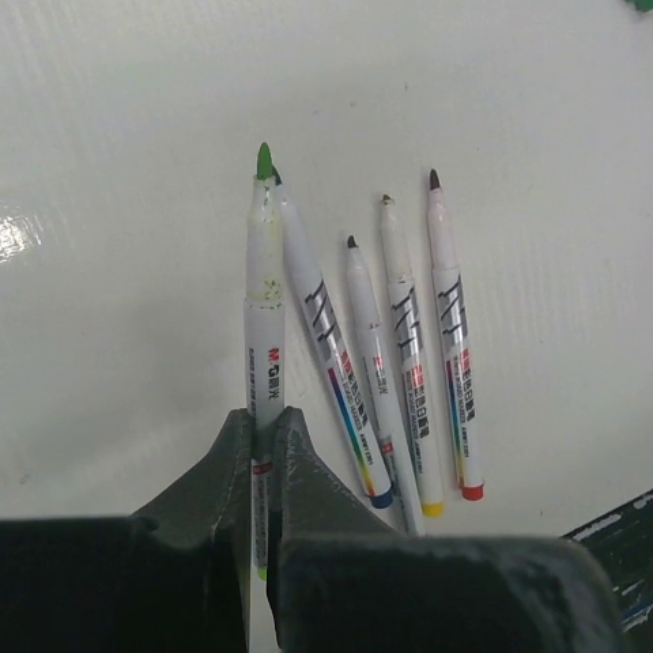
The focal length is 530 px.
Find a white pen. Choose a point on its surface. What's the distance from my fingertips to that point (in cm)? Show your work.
Where the fingertips would meet: at (268, 420), depth: about 14.8 cm
White pen: at (402, 282), depth: about 19.1 cm
Forward = object depth - fingertip depth = 19.1 - 14.8 = 4.3 cm
Right of the fingertips: about 4.6 cm
Down from the fingertips: about -4.2 cm
Total distance = sqrt(forward^2 + right^2 + down^2) = sqrt(4.3^2 + 4.6^2 + (-4.2)^2) = 7.6 cm
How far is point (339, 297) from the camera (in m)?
0.19
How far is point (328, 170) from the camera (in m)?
0.18
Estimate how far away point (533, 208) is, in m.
0.21
